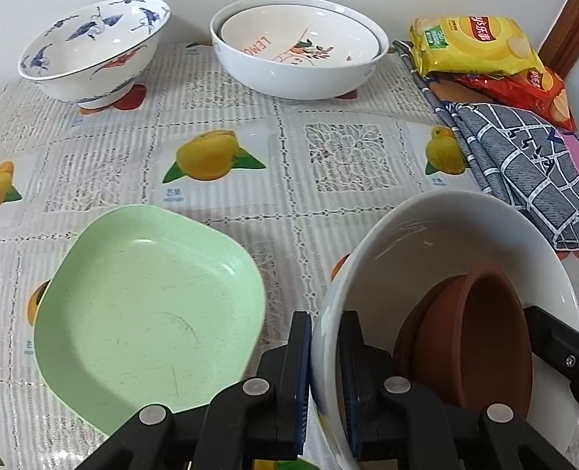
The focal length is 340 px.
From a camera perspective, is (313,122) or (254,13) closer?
(313,122)

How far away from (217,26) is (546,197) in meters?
0.376

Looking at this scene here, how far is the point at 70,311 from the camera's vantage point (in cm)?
19.1

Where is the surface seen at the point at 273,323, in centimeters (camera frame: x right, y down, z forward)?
(-1.2, 6.1, 22.5)

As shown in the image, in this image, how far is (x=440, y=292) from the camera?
100 millimetres

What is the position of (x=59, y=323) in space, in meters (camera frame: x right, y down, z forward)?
(-0.158, 0.059, 0.182)

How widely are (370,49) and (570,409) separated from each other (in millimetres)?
376

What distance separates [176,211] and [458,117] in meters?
0.309

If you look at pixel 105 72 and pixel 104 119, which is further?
pixel 104 119

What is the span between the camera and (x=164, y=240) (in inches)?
8.75

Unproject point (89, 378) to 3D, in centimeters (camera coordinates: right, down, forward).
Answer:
(-13.4, 9.3, 17.7)

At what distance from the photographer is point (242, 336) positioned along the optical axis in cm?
19.7

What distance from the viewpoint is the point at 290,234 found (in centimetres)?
25.9

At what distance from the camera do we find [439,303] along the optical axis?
0.316 ft

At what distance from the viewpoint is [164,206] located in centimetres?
26.0

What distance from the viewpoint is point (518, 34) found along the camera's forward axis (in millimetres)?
313

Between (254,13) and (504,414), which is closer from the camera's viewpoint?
(504,414)

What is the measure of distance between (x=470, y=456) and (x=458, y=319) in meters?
0.040

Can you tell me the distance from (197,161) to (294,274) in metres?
0.129

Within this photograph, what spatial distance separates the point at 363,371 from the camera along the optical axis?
79 millimetres

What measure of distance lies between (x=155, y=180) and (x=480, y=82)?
0.429m

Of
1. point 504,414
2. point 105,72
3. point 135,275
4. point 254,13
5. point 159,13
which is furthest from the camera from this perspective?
point 254,13

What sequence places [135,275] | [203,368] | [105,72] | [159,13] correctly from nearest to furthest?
[203,368]
[135,275]
[105,72]
[159,13]
